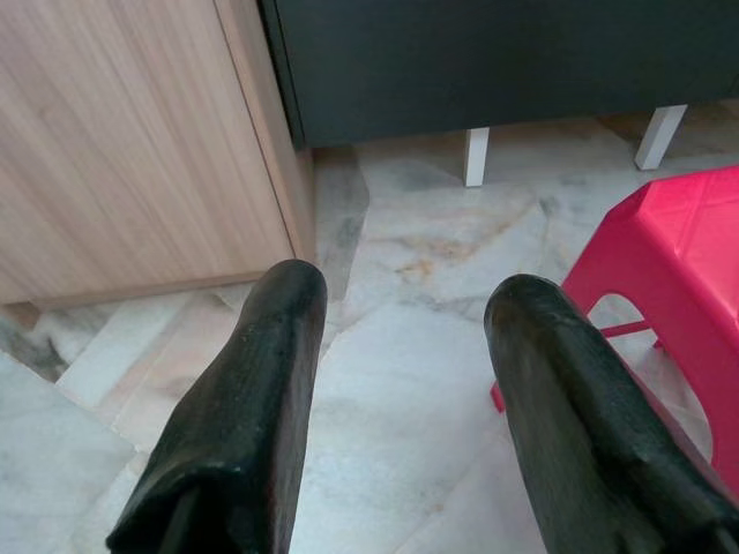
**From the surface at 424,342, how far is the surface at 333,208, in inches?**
Roughly 16 inches.

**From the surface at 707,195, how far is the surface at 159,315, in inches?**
Roughly 34 inches.

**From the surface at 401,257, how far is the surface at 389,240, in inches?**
Roughly 2 inches.

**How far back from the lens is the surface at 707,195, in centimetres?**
Roughly 38 centimetres.

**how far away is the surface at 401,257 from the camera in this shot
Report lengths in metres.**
Roughly 0.95 metres.

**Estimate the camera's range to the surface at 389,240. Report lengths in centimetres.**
Roughly 99 centimetres.

